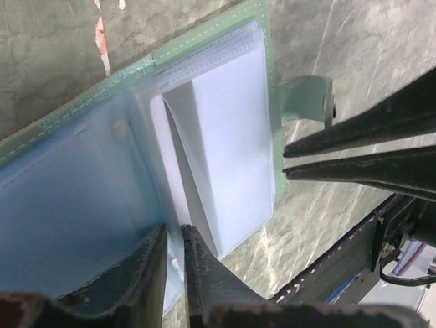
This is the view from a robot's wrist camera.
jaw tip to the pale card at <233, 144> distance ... 4.3 centimetres
